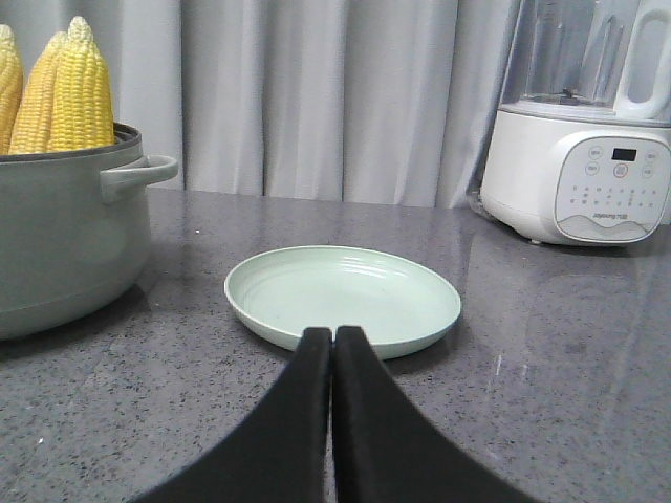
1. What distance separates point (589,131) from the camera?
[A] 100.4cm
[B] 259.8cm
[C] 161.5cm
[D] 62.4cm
D
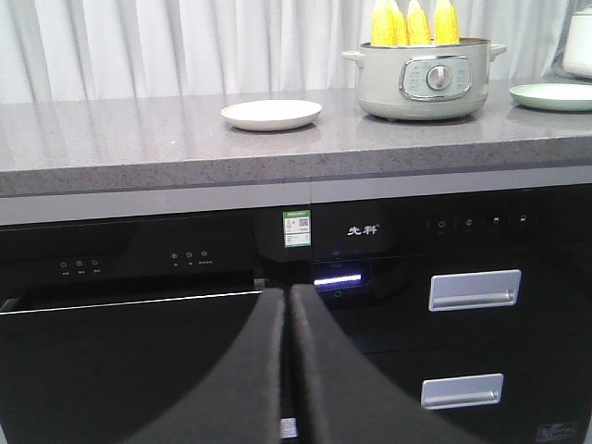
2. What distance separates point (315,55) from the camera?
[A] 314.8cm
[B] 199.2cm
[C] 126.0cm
C
